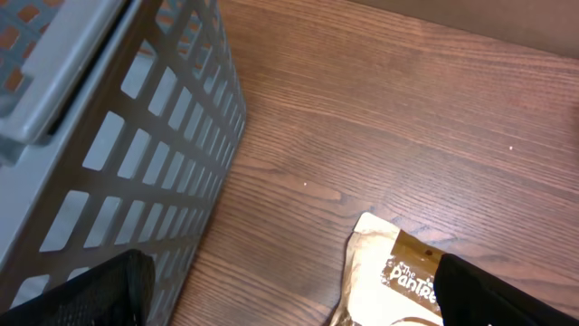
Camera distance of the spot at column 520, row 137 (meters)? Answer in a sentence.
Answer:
The z-distance from the camera to the spot at column 520, row 137 is 0.337 metres.
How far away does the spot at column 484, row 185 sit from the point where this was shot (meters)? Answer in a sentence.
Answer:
The camera depth at the spot at column 484, row 185 is 0.329 metres.
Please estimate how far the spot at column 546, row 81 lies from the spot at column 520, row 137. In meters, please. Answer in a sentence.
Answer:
The estimated distance from the spot at column 520, row 137 to the spot at column 546, row 81 is 0.079 metres.
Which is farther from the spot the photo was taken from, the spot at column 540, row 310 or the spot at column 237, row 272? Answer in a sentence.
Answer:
Of the spot at column 540, row 310 and the spot at column 237, row 272, the one with the larger depth is the spot at column 237, row 272.
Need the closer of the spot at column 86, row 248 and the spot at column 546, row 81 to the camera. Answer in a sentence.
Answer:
In this photo, of the spot at column 86, row 248 and the spot at column 546, row 81, the one closer to the camera is the spot at column 86, row 248.
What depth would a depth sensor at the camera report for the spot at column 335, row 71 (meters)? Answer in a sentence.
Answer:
The estimated depth of the spot at column 335, row 71 from the camera is 0.381 metres.
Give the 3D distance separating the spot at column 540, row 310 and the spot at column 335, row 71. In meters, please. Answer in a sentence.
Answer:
distance from the spot at column 540, row 310 to the spot at column 335, row 71 is roughly 0.353 metres
